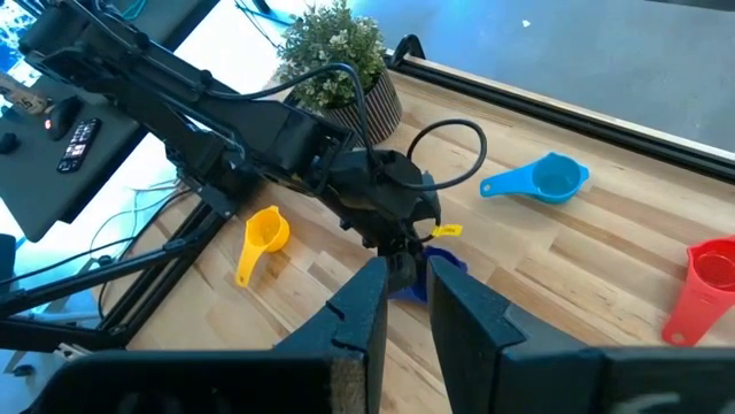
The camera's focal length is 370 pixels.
> Tell me how much more distant pixel column 547, row 156 is than the salmon cup at column 706, row 286. A rough figure will do.
12 centimetres
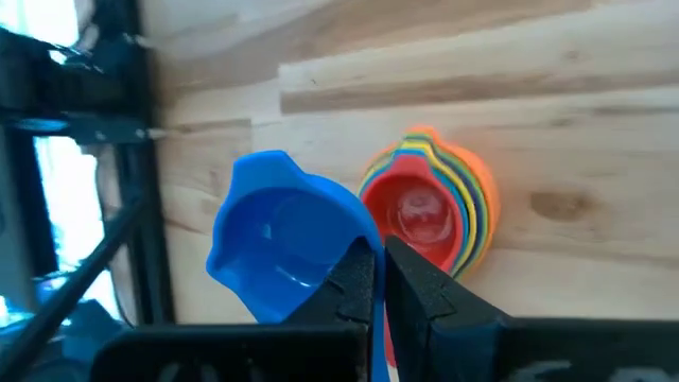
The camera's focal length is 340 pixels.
> Tell me how much more distant pixel column 278, row 40 is than the blue cup at column 278, row 233. A rough figure will do.
19 centimetres
